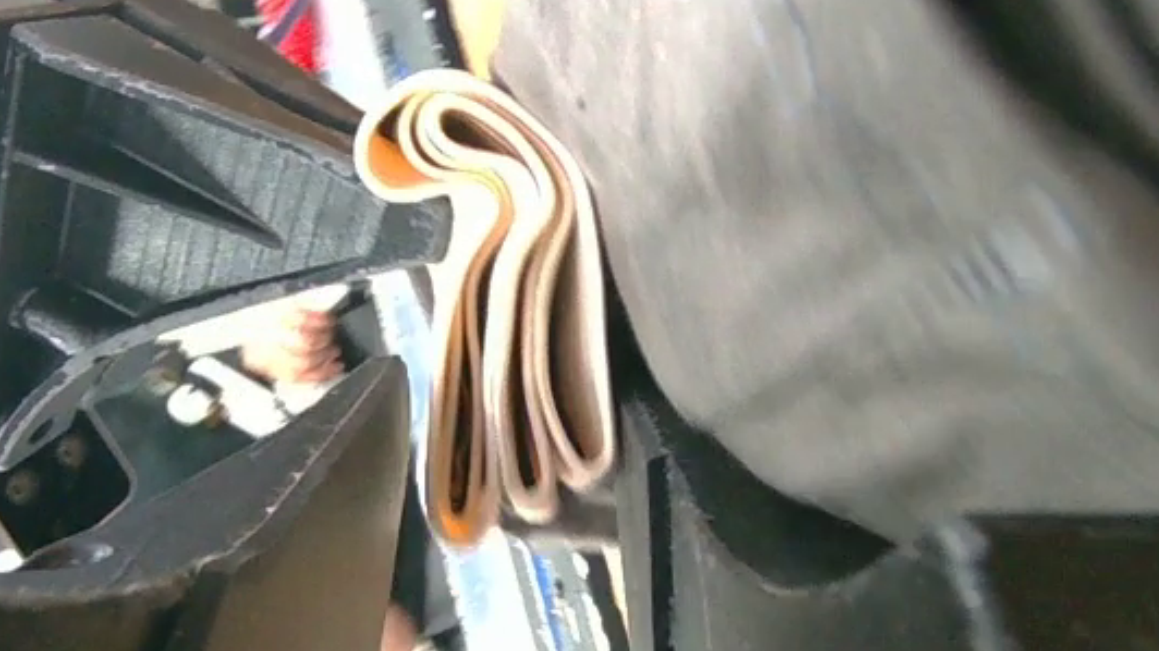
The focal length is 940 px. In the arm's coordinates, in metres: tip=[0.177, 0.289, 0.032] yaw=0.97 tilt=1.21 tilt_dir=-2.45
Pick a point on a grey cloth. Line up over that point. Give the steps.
Grey cloth: at (1027, 177)
Where the gripper would land: (508, 384)
Offset right in the image ≈ 0.065 m
Offset up in the image ≈ 0.068 m
Image right, in the arm's axes = (cos(yaw), sin(yaw)) = (cos(0.97), sin(0.97)) = (0.565, 0.825)
Image up, in the arm's axes = (-sin(yaw), cos(yaw)) = (-0.825, 0.565)
Move = offset right × image right + offset up × image up = 0.065 × (0.565, 0.825) + 0.068 × (-0.825, 0.565) = (-0.019, 0.092) m
Goal = tip + move = (0.177, 0.289) + (-0.019, 0.092) = (0.158, 0.381) m
Distance to move = √((-0.019)² + 0.092²) = 0.094 m
Already lined up (within 0.02 m)? 0.094 ≥ 0.02, so no
